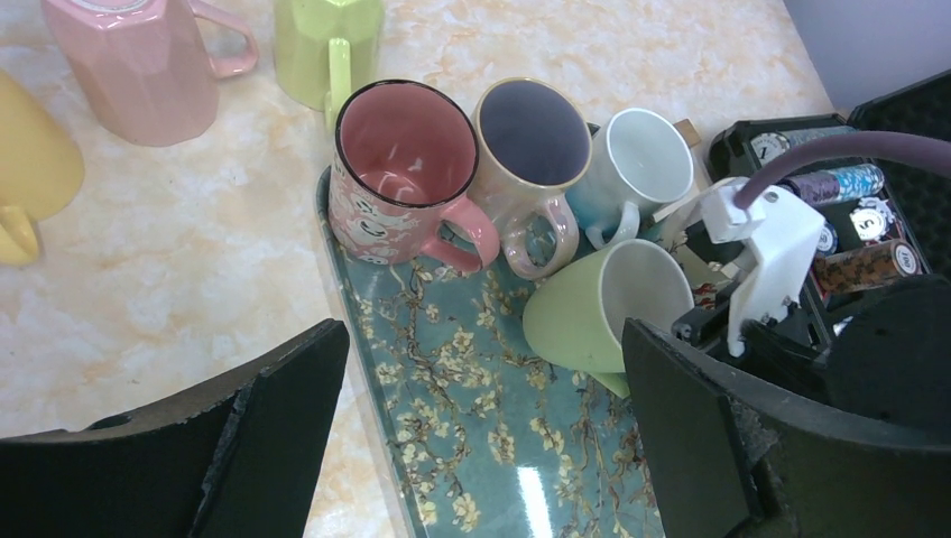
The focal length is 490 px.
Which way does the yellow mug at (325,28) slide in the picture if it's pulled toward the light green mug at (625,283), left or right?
right
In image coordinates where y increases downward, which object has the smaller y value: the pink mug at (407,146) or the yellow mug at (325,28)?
the yellow mug
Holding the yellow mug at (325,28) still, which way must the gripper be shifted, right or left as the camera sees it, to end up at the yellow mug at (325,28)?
left
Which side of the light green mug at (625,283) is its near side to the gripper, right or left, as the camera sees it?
left
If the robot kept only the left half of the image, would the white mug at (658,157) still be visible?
no
